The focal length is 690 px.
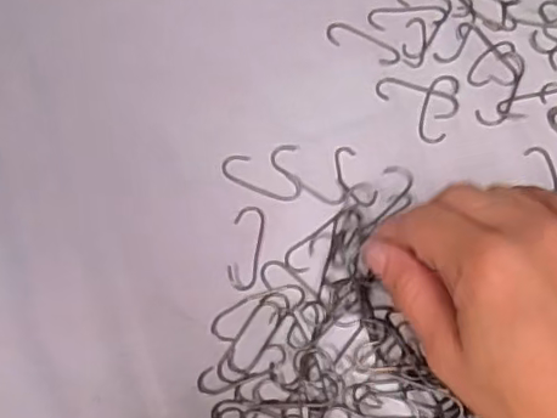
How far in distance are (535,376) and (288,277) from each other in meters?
0.14

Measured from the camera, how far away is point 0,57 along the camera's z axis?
0.38 m

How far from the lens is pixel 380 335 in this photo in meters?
0.31

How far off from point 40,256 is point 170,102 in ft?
0.34

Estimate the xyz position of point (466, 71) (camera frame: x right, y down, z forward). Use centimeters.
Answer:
(9.9, -7.3, 36.8)

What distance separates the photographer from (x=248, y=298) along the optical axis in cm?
32.0

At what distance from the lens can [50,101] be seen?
0.37 m

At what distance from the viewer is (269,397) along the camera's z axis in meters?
0.30

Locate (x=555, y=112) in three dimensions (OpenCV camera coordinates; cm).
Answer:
(14.2, -5.0, 35.7)

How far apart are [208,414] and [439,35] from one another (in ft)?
0.76

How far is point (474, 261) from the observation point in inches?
8.96

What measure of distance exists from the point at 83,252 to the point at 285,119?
0.12 meters

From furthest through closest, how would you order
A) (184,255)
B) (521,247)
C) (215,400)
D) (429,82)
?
(429,82)
(184,255)
(215,400)
(521,247)

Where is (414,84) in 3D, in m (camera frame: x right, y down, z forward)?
(0.071, -0.066, 0.368)

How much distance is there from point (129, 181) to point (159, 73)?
0.06 m

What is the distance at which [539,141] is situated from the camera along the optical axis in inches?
13.79

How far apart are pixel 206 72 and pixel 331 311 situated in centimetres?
14.7

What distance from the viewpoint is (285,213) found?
1.112 ft

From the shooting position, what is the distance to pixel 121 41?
1.248ft

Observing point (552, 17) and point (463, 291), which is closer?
point (463, 291)

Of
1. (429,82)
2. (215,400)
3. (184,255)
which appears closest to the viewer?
(215,400)

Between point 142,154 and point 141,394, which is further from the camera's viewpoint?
point 142,154

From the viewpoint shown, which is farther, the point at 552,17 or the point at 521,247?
the point at 552,17
